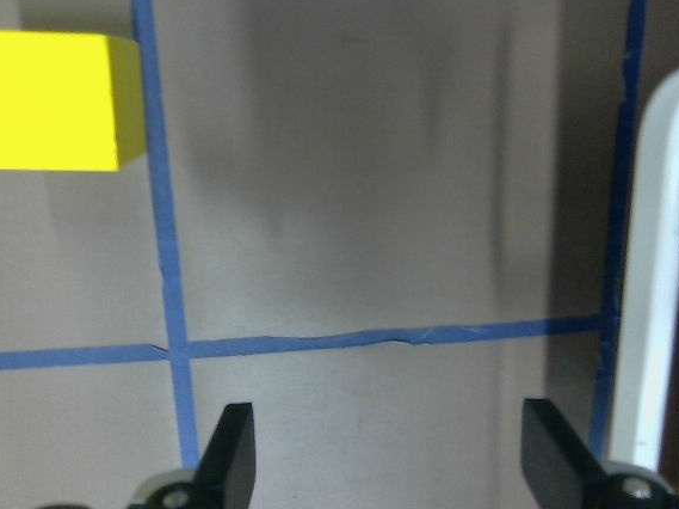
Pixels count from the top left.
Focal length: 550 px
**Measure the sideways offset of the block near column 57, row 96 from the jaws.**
0.121 meters left

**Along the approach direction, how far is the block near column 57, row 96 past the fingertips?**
0.060 meters

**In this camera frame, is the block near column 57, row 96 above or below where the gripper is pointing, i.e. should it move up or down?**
up

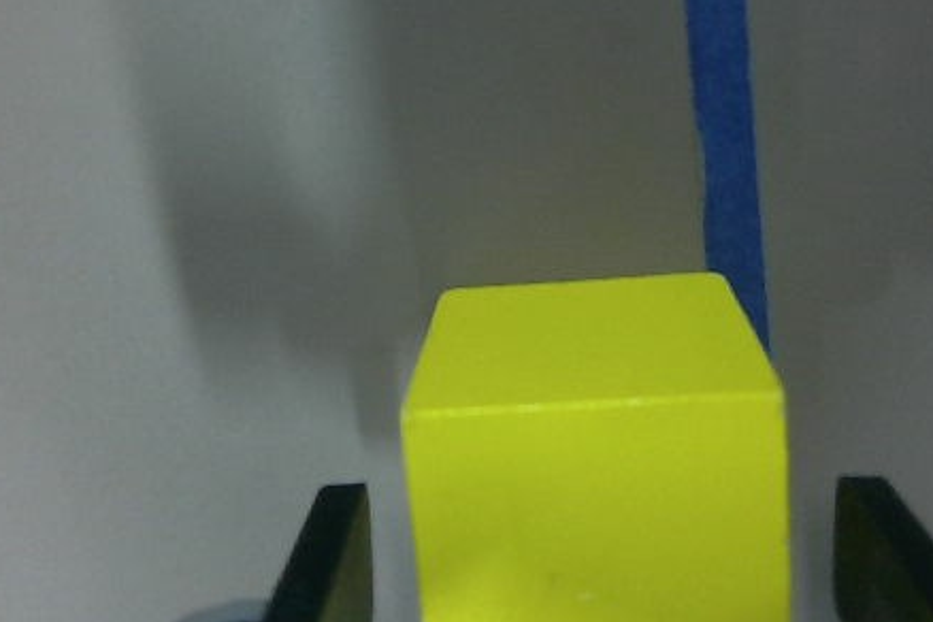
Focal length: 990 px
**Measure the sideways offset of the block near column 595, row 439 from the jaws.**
0.003 meters left

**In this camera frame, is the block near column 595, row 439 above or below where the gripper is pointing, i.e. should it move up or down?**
up

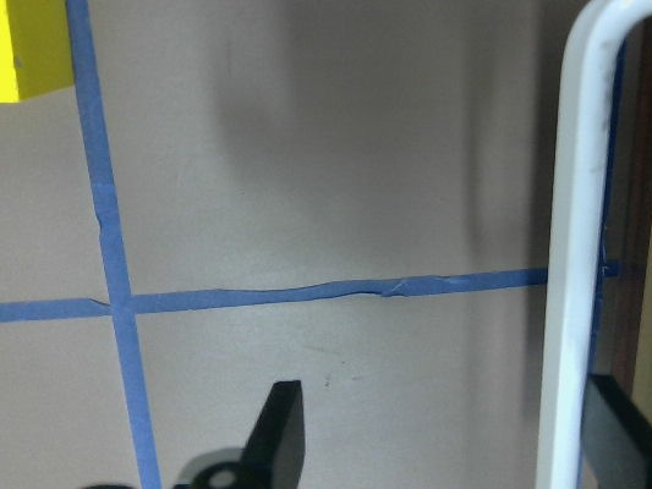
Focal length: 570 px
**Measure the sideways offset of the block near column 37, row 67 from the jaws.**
0.144 meters left

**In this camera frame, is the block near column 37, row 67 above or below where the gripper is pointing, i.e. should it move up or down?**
up

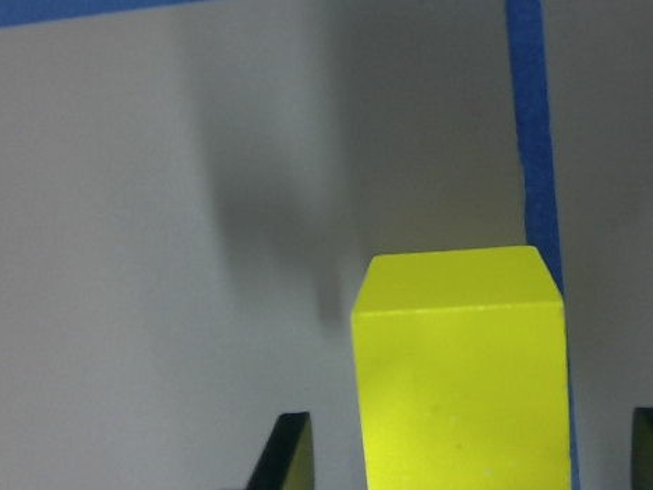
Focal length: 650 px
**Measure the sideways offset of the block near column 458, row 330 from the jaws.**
0.003 meters left

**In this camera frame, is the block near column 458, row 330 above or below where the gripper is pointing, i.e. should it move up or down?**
up

